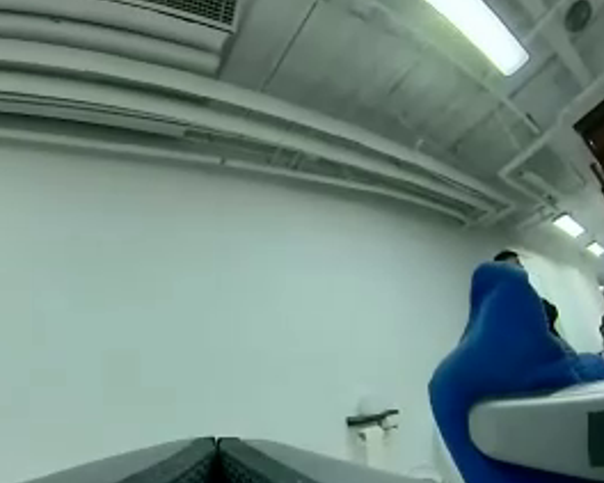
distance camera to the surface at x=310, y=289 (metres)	2.03
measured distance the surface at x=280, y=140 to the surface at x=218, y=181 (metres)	0.45
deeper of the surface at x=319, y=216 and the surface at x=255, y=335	surface at x=319, y=216
